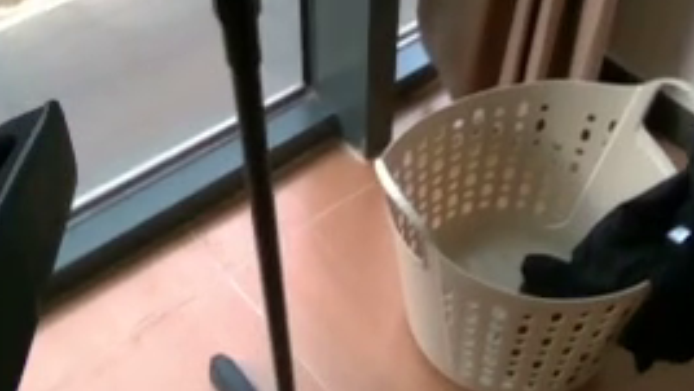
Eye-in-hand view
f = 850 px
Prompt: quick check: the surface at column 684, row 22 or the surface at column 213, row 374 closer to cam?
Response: the surface at column 213, row 374

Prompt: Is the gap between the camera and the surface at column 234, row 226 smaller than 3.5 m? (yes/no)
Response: yes

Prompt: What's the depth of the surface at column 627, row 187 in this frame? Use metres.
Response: approximately 1.29 m

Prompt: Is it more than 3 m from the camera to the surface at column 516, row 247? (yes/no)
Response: no

